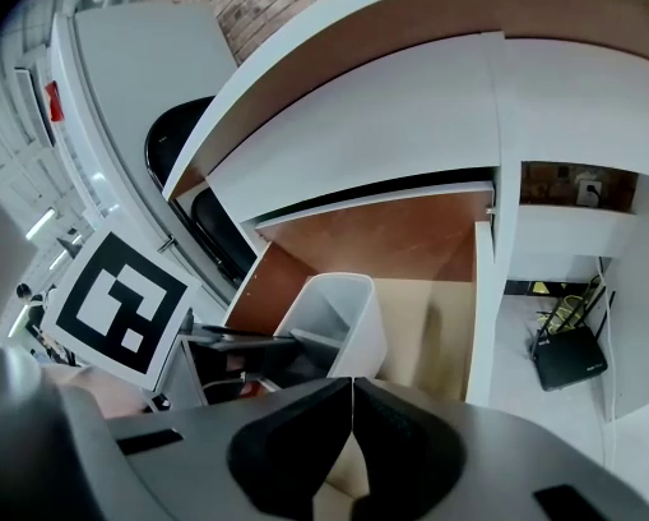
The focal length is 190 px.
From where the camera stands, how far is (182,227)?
1.434 ft

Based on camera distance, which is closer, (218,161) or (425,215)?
(425,215)

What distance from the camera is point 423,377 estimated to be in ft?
0.560

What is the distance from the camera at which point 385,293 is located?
0.831 feet

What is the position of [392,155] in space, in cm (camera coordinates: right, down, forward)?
(4.3, -7.2, 11.8)

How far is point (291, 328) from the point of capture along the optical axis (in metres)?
0.203

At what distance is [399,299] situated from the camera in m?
0.236

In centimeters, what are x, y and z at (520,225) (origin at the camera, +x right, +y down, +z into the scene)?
(60.9, -13.2, 42.4)

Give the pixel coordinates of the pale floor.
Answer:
[531, 401]

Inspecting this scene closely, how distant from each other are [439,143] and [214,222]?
50.9cm

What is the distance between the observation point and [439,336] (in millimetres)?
184

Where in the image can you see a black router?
[571, 350]

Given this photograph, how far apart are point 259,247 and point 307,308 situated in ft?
0.454

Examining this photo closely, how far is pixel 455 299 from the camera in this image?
0.192 m

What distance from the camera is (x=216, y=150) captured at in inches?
6.14

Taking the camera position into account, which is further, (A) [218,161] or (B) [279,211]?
(B) [279,211]

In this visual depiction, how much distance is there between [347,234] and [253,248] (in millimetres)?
161

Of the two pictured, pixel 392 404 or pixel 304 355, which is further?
pixel 304 355

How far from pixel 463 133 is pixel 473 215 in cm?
6.8
